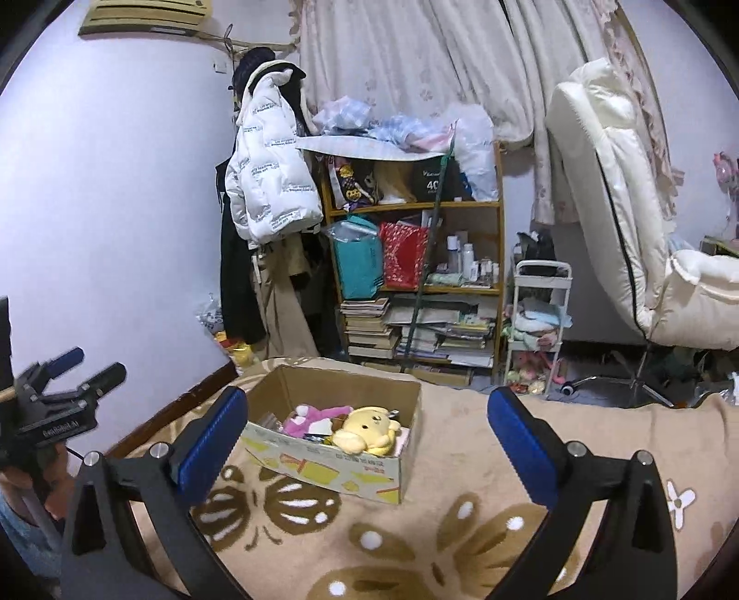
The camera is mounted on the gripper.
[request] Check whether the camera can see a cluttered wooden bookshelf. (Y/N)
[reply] Y
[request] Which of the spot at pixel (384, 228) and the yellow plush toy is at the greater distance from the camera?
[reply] the spot at pixel (384, 228)
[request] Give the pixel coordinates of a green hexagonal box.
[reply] not visible
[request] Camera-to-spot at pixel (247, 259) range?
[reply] 1096 millimeters
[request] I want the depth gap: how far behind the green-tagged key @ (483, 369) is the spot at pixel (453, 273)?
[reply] not in the image
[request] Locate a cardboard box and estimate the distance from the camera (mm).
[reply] (323, 466), 311 millimeters
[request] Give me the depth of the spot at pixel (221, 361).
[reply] 1336 millimeters
